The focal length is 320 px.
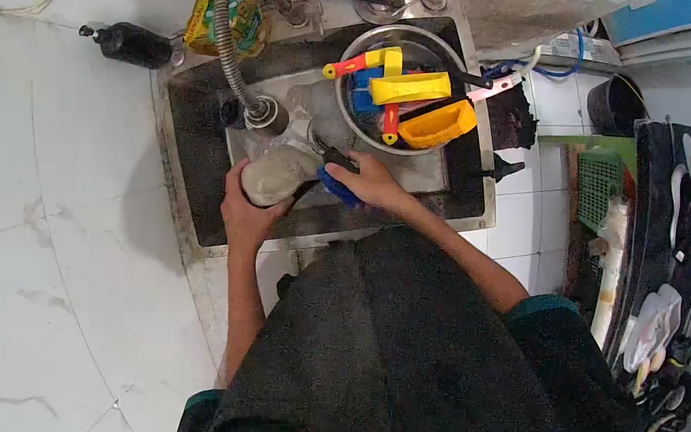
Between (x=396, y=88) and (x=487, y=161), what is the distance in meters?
0.215

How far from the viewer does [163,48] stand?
1.510 feet

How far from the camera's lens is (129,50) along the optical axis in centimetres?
39.1

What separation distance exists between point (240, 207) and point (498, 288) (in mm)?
371

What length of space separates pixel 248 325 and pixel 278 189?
210 mm

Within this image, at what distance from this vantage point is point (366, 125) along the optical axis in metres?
0.492

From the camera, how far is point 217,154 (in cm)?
68.8

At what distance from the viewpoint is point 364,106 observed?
0.486m

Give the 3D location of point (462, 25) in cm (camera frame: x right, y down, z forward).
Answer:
(21.7, -33.1, 45.9)

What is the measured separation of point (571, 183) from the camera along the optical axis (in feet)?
3.782

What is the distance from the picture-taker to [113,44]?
0.362m

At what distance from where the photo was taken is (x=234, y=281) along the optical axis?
441 millimetres

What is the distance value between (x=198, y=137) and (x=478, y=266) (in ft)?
2.011

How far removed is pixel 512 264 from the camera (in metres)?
1.306

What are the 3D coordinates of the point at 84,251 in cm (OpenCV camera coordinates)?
(-35.4, 4.4, 32.5)

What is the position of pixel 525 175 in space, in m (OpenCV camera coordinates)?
(0.789, -0.183, 1.215)

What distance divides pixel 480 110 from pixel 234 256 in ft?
1.525
